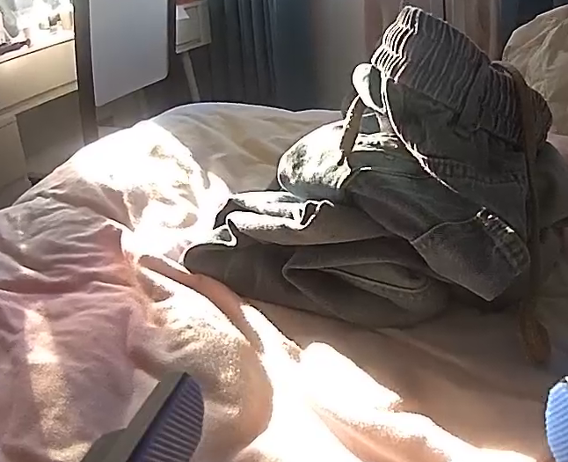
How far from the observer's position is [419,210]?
11.98 inches

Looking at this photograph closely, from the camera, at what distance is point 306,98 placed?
181.3 centimetres

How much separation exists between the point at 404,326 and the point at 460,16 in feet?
3.492

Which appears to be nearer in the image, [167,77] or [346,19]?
[167,77]

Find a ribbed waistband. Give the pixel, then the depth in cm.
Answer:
[446,73], 30.2 cm

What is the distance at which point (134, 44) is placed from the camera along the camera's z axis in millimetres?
1253

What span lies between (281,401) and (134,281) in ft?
0.600

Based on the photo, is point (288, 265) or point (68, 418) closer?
point (68, 418)

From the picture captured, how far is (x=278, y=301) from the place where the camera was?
0.375 metres

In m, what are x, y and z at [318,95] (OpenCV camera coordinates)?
(0.113, -0.468, 1.816)

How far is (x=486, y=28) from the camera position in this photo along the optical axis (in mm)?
1355

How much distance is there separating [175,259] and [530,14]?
4.192 ft

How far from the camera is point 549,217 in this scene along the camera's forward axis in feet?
1.125

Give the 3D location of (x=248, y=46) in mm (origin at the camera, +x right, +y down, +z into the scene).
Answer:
(-134, -623, 1748)

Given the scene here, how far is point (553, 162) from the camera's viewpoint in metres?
0.366

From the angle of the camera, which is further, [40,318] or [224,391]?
[40,318]

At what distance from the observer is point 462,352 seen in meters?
0.303

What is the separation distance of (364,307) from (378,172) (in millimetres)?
88
